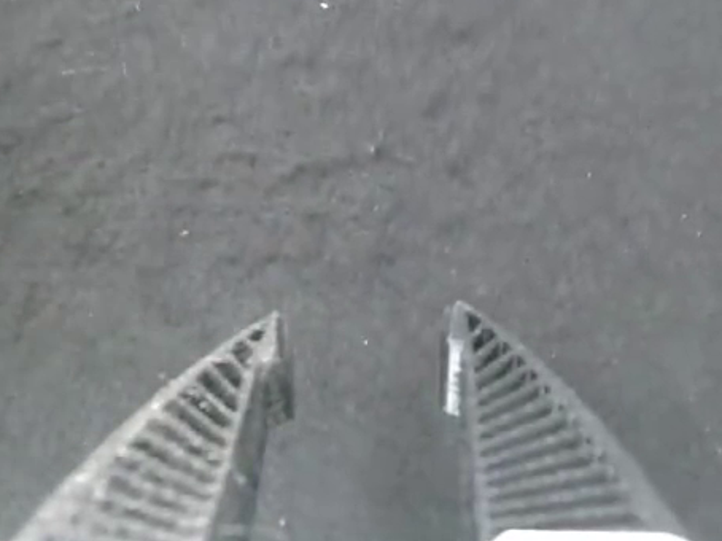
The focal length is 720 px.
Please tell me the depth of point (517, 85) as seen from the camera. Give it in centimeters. 19.9 centimeters
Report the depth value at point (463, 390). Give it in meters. 0.113 meters
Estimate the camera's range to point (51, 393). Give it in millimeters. 159 millimeters
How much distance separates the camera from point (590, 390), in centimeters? 17.3 centimeters
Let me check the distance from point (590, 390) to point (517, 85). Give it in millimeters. 84 millimeters
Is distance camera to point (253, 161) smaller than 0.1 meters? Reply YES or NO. NO
